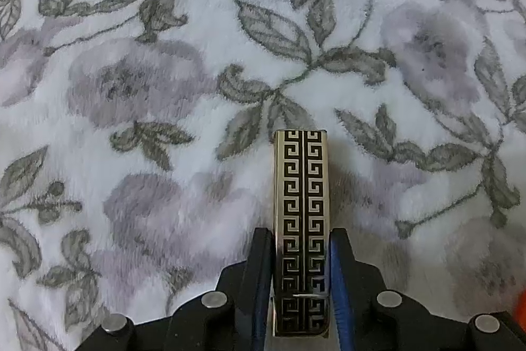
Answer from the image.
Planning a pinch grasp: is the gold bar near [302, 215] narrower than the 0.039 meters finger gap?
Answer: Yes
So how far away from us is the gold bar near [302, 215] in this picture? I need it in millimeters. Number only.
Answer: 117
